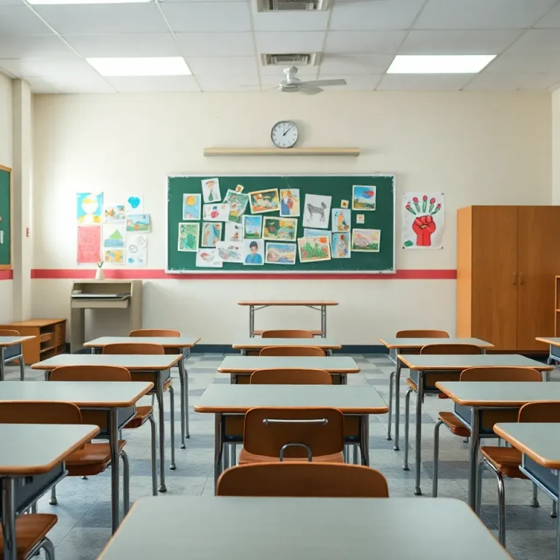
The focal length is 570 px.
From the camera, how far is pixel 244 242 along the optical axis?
732 centimetres

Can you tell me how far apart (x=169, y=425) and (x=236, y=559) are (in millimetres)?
3403

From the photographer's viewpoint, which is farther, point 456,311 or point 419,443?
point 456,311

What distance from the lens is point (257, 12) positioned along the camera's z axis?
4.93m

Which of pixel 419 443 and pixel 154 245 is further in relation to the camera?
pixel 154 245

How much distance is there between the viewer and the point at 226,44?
5.66 metres

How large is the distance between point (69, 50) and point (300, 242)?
11.1 feet

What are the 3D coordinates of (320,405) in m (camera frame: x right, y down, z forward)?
(0.16, 0.48, 2.21)

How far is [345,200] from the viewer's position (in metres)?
7.27

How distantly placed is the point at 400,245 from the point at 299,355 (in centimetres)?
415

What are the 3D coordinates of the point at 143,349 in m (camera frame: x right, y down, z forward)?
(-0.86, 0.44, 3.62)

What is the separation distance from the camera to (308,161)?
7.29 m

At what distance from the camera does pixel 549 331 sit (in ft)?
22.3

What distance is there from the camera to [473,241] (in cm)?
677

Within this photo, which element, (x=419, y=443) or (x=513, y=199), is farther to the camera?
(x=513, y=199)

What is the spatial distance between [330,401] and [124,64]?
531 cm

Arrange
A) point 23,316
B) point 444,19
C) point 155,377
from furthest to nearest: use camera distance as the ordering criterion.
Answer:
point 23,316 → point 444,19 → point 155,377

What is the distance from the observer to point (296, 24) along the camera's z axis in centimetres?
521

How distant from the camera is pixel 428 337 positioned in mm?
4426

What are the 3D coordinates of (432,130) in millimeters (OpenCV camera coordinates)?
(1945, -1903, 7281)

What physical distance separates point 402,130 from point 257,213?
213cm

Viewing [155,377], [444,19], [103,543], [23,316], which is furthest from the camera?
[23,316]

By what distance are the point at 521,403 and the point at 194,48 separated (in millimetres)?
4873
